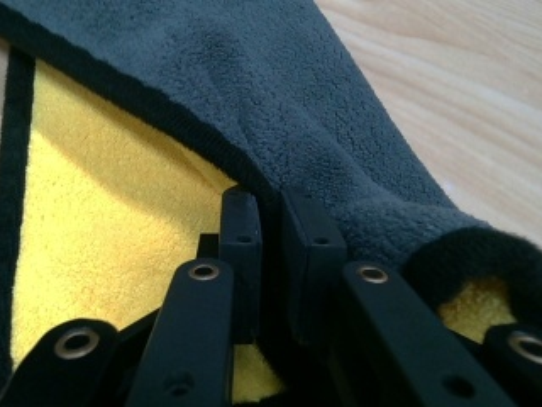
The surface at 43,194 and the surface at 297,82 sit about 9 centimetres from each other.
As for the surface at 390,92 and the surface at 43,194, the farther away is the surface at 390,92.
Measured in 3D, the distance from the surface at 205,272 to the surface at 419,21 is 18 centimetres.
